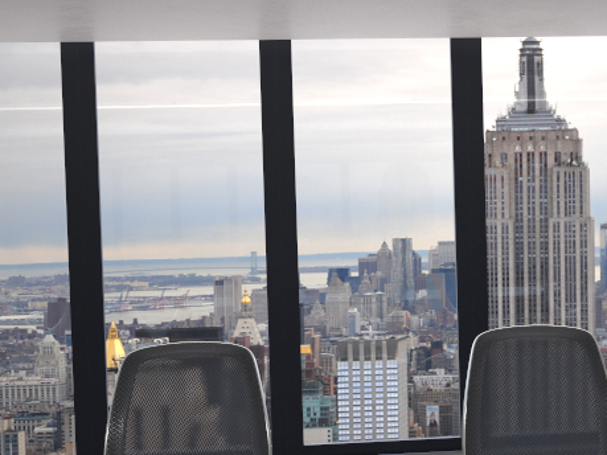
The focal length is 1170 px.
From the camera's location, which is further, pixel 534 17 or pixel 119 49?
pixel 119 49

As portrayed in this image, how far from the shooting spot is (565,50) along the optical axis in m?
7.10

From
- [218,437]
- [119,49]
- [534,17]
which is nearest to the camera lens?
[218,437]

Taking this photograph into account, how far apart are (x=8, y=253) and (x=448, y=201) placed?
2619 mm

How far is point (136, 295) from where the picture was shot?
280 inches

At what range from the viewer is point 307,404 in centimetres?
712

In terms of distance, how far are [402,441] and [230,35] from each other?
8.60 feet

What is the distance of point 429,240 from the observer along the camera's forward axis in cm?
711

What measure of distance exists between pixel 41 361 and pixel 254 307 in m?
1.28

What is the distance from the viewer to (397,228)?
23.3ft

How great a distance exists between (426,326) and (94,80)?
2.45m

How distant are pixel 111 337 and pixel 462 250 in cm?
216

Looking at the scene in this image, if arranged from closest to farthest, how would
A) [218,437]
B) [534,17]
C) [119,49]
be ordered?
[218,437], [534,17], [119,49]

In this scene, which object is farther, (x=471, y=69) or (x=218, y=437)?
(x=471, y=69)

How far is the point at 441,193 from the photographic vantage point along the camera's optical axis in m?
7.11

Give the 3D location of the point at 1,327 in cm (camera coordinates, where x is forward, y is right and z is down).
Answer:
(710, -175, 59)

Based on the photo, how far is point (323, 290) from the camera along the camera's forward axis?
711 centimetres

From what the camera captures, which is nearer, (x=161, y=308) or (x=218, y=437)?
(x=218, y=437)

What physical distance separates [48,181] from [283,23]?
181 centimetres

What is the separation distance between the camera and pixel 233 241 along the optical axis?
710 centimetres

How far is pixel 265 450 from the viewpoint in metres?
3.47

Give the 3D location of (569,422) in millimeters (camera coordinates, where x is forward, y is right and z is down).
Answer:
(3569, 823, 606)

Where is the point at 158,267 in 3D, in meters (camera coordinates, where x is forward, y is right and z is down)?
(7.10, -0.86, 0.24)
